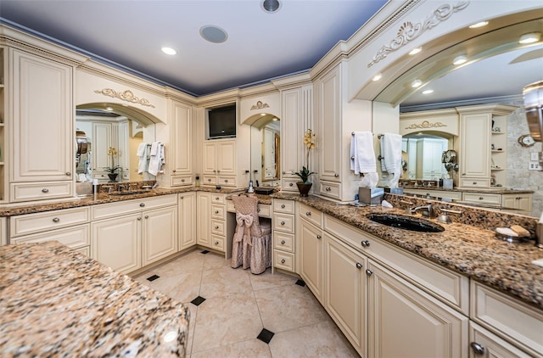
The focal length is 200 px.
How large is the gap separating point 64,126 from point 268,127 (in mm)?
2473

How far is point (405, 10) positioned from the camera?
134cm

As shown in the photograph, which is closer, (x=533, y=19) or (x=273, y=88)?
(x=533, y=19)

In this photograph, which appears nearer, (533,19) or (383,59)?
(533,19)

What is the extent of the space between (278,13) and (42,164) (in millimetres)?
2520

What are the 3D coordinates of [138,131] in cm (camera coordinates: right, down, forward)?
(-201, -71, 306)

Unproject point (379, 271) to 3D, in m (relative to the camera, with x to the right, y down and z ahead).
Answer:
(0.61, 0.52, 1.13)

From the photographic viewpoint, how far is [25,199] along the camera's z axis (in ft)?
5.83

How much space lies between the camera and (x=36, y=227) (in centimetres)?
169

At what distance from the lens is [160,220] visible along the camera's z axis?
2652 mm

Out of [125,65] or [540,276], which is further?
[125,65]

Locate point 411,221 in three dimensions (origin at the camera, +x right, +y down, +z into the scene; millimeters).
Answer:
(962, 295, 1396)

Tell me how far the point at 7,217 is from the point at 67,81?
1.32m

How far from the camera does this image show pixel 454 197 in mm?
1397

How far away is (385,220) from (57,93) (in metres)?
3.12

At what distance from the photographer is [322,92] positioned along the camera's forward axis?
2211 mm

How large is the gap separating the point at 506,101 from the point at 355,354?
1.82m

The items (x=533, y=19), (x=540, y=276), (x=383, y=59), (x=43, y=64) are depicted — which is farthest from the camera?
(x=43, y=64)

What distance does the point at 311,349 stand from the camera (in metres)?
1.45

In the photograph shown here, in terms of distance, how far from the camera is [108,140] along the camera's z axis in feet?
9.04

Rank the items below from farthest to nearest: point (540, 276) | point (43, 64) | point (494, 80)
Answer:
point (43, 64), point (494, 80), point (540, 276)

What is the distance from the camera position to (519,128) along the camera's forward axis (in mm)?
1065

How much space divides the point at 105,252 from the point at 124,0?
7.53 ft
